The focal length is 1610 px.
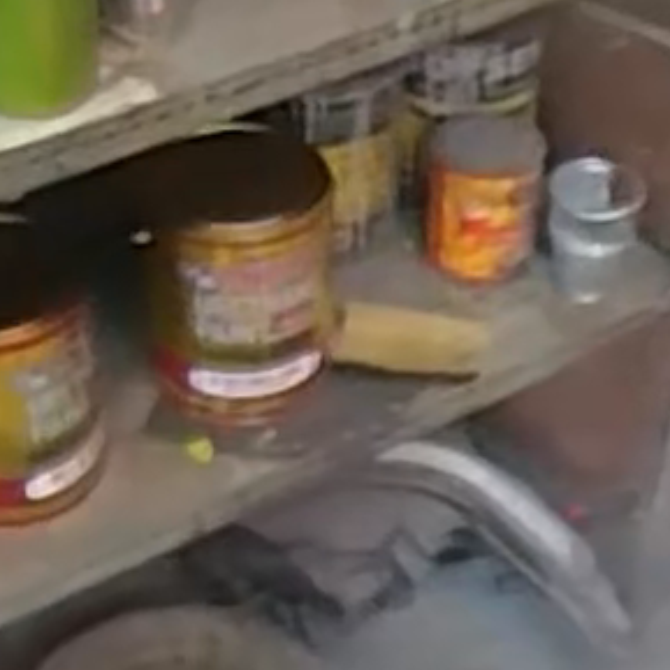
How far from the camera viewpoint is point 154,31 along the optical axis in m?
1.092

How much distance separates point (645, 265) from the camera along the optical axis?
4.998 ft

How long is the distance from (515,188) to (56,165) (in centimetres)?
56.7

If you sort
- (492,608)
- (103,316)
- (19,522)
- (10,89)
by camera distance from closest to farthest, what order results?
(10,89), (19,522), (103,316), (492,608)

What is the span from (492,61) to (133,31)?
1.702 ft

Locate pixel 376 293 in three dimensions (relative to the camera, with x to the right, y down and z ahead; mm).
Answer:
(39, -39, 1530)

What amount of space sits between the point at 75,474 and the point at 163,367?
0.168m

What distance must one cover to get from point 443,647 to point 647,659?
0.768 ft

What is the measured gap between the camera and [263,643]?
1.689m

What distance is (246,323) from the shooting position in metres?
1.323

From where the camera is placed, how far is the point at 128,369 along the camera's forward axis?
55.79 inches

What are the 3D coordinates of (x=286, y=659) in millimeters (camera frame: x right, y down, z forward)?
(-51, 336, 1687)

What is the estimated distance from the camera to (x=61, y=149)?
1.019m

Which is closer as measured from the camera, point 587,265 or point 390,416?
point 390,416

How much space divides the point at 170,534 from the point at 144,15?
0.421 metres

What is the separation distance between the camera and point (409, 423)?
4.527ft

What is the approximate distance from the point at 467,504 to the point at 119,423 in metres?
0.482

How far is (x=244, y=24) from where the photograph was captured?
3.718ft

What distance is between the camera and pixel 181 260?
1.304 meters

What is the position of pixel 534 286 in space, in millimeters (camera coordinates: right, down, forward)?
(185, -46, 1534)

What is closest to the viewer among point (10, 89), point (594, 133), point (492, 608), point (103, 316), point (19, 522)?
point (10, 89)

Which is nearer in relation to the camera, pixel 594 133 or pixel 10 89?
pixel 10 89

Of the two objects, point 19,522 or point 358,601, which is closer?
point 19,522
